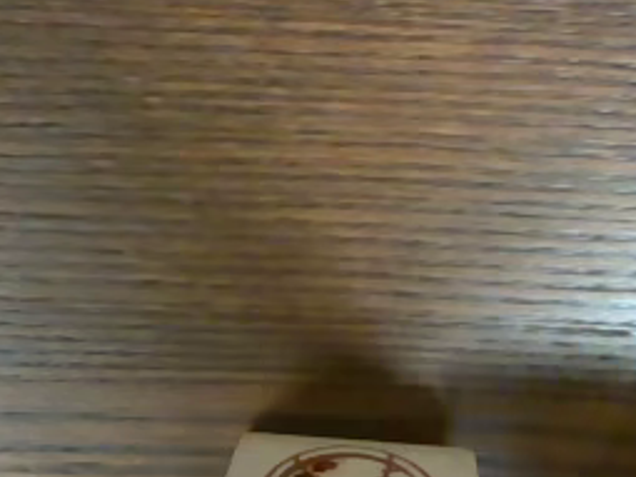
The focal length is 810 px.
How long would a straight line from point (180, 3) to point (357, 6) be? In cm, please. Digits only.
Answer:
2
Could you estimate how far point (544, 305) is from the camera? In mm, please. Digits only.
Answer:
103
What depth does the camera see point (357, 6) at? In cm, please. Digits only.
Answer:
9
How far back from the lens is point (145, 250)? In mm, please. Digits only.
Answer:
98
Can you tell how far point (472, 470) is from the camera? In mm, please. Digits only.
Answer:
97
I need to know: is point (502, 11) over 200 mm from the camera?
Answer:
no
